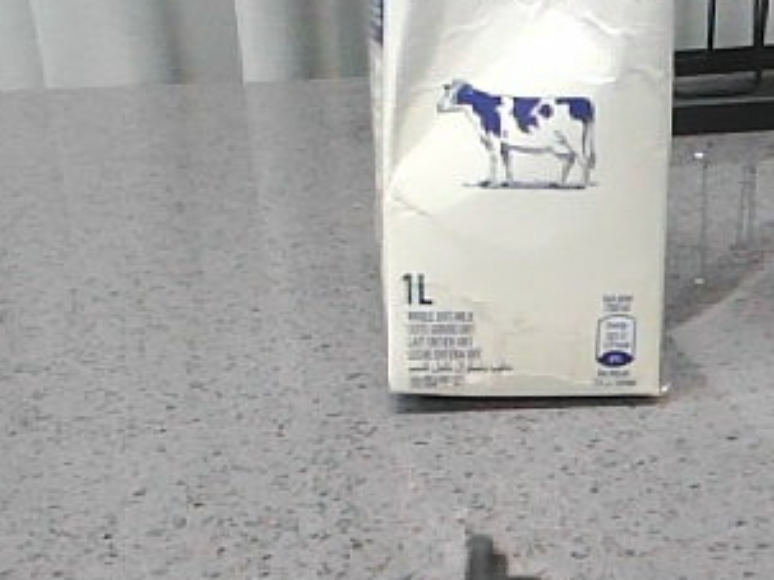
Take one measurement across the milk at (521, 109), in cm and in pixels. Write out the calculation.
Real span ≈ 7.2 cm
Opposite edges: (374, 109), (670, 109)
Span in the image = 670 - 374 = 296 px
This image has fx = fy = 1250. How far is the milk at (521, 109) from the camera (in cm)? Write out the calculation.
Depth = focal length × real span / span in the image = 1250 × 7.2 / 296 = 30.4 cm
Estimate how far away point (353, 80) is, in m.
0.738
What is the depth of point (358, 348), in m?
0.383
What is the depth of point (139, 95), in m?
0.722
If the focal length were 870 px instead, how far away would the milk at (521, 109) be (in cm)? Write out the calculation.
Depth = focal length × real span / span in the image = 870 × 7.2 / 296 = 21.2 cm
